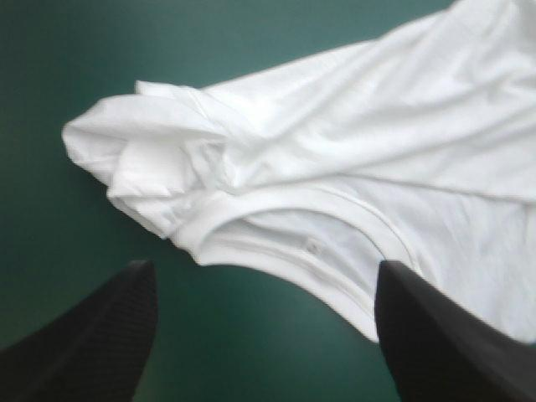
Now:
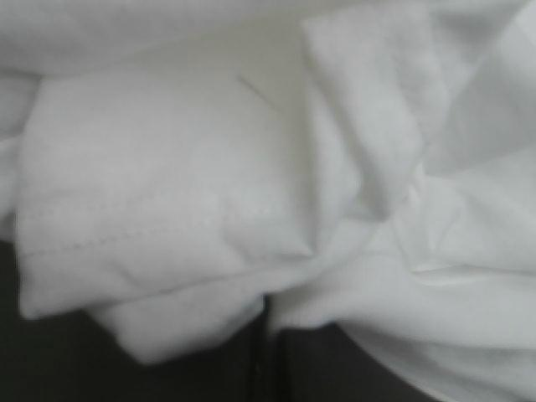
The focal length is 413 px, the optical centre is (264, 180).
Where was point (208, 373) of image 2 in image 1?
on the gripper
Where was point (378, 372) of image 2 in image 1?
on the gripper
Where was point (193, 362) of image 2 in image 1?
on the gripper
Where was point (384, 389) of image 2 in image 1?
on the gripper
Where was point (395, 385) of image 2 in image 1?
on the gripper
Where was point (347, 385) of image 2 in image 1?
on the gripper
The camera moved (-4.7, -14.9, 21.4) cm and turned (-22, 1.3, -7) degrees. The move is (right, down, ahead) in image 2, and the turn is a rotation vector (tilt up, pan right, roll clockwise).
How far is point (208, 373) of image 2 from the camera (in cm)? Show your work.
In image 1: it moves with the camera, so can't triangulate
Depth by eye ≈ 6.5 cm
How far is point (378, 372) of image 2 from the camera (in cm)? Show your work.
In image 1: it moves with the camera, so can't triangulate
Depth by eye ≈ 6.7 cm
